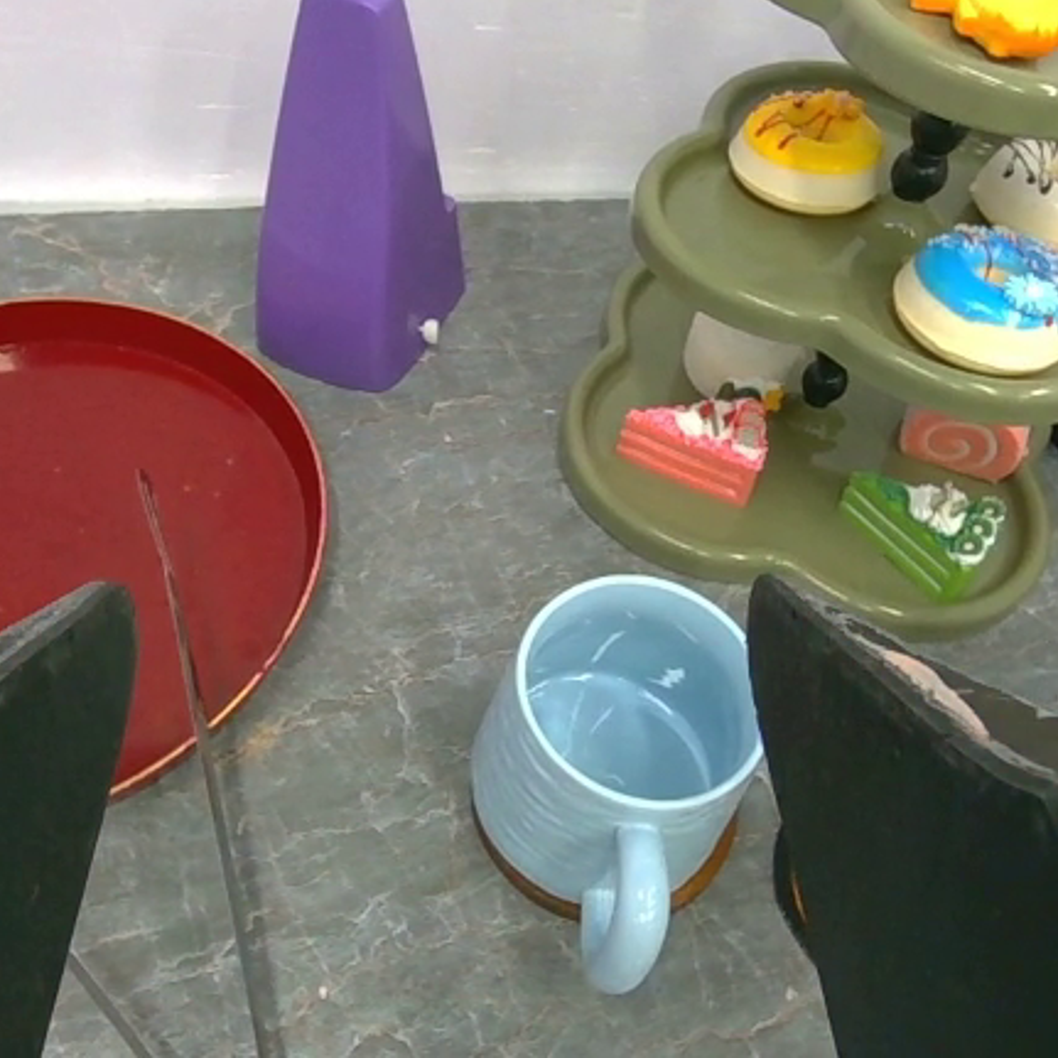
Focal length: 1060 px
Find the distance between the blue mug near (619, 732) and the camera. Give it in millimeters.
441 millimeters
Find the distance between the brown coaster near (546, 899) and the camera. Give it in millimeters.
401 millimeters
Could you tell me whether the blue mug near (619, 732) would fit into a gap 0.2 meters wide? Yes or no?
yes
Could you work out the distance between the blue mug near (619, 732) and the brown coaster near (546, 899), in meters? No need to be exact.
0.08 meters
